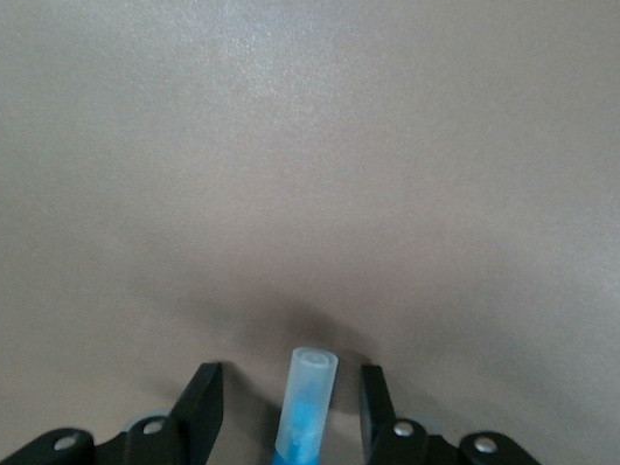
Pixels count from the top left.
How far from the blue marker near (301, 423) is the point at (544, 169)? About 11.5 centimetres
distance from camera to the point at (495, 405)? About 15.4 centimetres
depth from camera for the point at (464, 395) About 15.5 centimetres
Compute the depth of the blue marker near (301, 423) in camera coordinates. About 14.8 centimetres
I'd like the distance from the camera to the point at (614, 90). About 14.1 centimetres
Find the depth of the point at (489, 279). About 15.0 centimetres
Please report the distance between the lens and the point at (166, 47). About 15.2 centimetres
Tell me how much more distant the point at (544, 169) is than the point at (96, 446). About 2.7 centimetres
